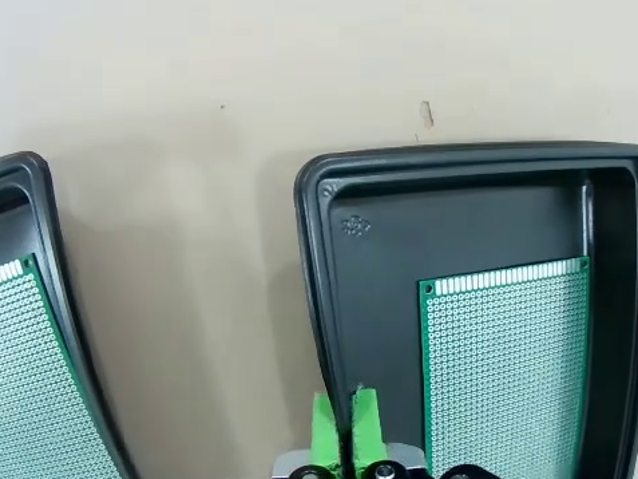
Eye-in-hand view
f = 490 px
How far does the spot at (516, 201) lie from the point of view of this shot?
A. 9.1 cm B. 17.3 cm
B
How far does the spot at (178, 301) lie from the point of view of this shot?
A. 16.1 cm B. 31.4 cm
A
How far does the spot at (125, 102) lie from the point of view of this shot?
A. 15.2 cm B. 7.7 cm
A
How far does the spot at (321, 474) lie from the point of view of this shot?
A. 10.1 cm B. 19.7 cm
A
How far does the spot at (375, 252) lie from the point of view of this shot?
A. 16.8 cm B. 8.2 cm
A
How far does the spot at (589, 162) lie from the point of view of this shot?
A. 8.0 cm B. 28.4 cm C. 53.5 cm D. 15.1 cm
D
